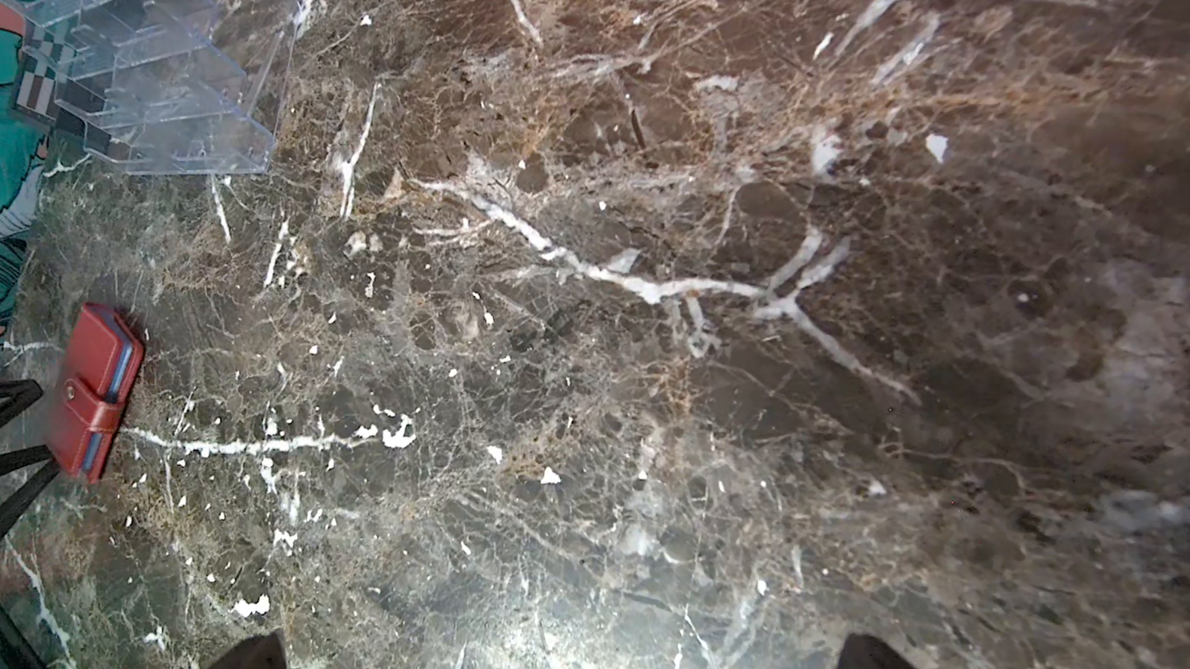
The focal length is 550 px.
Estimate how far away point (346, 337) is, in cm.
29.0
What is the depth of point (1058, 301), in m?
0.147
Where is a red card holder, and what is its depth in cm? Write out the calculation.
Location: (103, 358)
Opposite edges: (64, 470), (118, 313)
Size in the image = sqrt((118 - 64)**2 + (470 - 313)**2) = 166 px
Physical size ~ 11.7 cm
Depth = focal length * physical size / size in the image = 550 * 11.7 / 166 = 38.8 cm
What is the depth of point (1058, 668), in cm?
13.9
